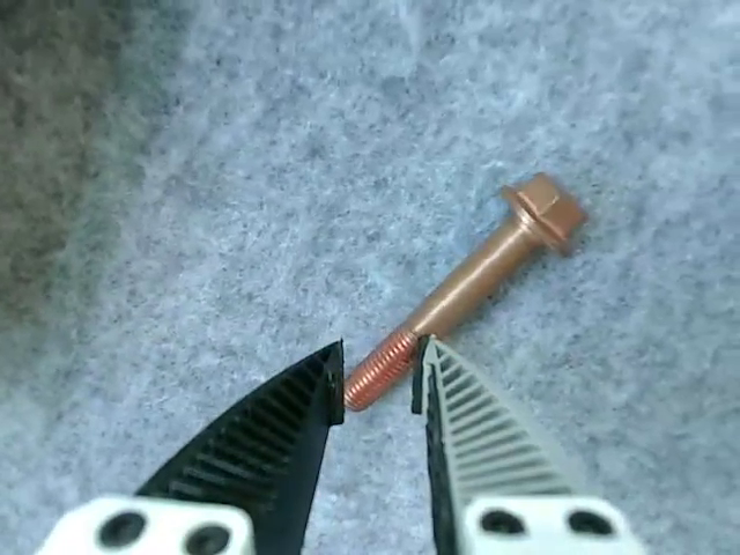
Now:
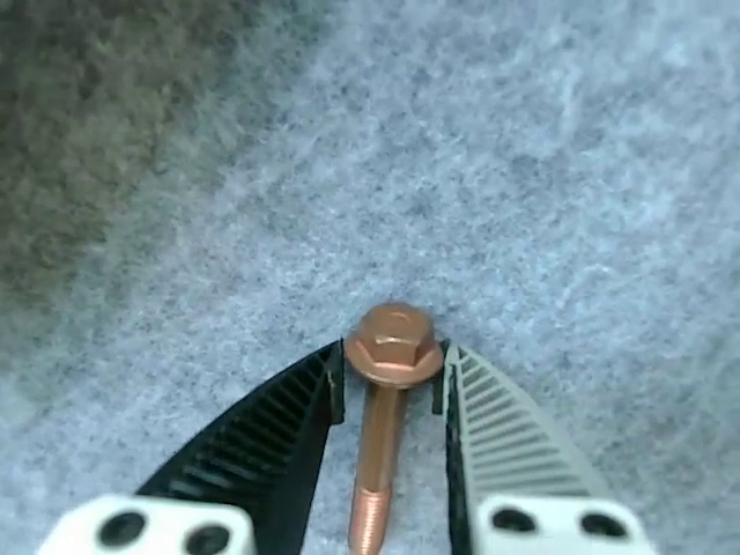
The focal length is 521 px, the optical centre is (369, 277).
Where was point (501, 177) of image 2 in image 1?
[376, 103]
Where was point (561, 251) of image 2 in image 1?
[453, 157]
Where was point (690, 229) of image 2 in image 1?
[567, 104]
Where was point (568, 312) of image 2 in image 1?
[482, 213]
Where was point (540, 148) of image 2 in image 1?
[402, 67]
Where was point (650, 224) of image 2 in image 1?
[526, 109]
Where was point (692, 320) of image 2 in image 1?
[603, 195]
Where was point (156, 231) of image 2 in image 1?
[103, 229]
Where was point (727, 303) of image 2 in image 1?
[632, 169]
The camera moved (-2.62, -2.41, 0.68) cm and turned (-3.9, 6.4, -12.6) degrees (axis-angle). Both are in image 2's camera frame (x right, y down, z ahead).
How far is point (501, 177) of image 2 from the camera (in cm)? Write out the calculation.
In image 1: (376, 103)
Lens distortion: small
With the camera's turn undone = (376, 103) rotated by (3.9, -6.4, 12.6) degrees = (360, 62)
Shift in x = 360 - 501 = -141 px
Pixels from centre = 360 - 369 = -9 px
Depth = (focal length × move right - pixels from centre × move ahead) / shift = (521 × (-2.62) - (-9) × 0.68) / (-141) = (-1365.02 - (-6.12)) / (-141) = -1358.9 / (-141) = 9.6 cm
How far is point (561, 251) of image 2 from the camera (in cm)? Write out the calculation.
In image 1: (453, 157)
Lens distortion: small
With the camera's turn undone = (453, 157) rotated by (3.9, -6.4, 12.6) degrees = (423, 136)
Shift in x = 423 - 561 = -138 px
Pixels from centre = 423 - 369 = 54 px
Depth = (focal length × move right - pixels from centre × move ahead) / shift = (521 × (-2.62) - 54 × 0.68) / (-138) = (-1365.02 - 36.72) / (-138) = -1401.74 / (-138) = 10.2 cm
